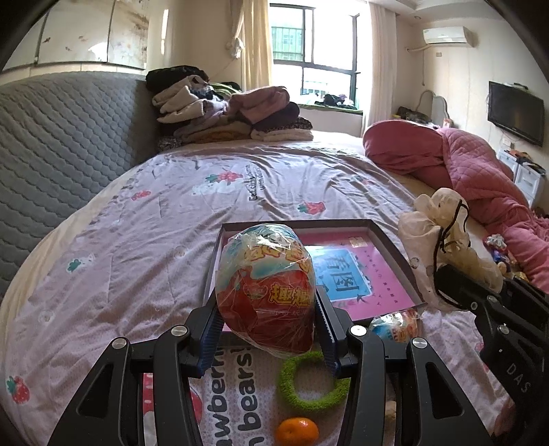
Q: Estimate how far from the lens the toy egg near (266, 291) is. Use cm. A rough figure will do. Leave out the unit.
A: 9
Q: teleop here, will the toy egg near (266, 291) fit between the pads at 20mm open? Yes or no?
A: no
